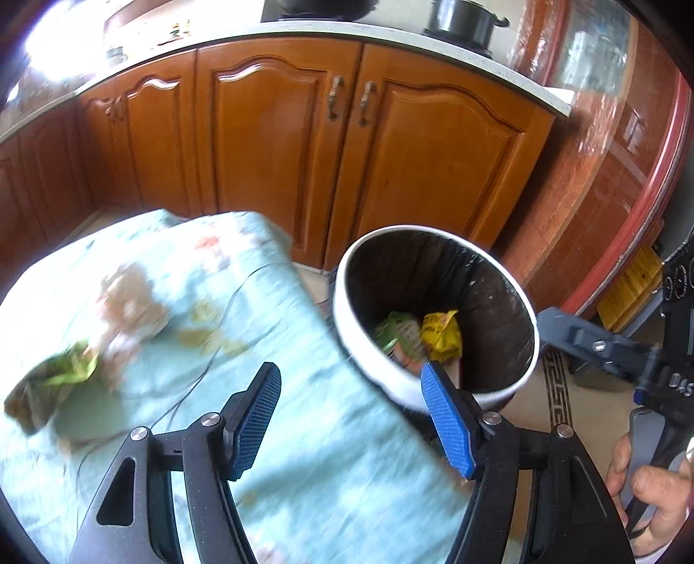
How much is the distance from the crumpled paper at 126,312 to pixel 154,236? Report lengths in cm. 14.5
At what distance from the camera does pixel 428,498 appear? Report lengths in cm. 12.4
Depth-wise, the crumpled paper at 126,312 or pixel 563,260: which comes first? crumpled paper at 126,312
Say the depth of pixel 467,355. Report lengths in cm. 30.8
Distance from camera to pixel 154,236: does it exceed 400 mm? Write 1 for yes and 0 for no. 0
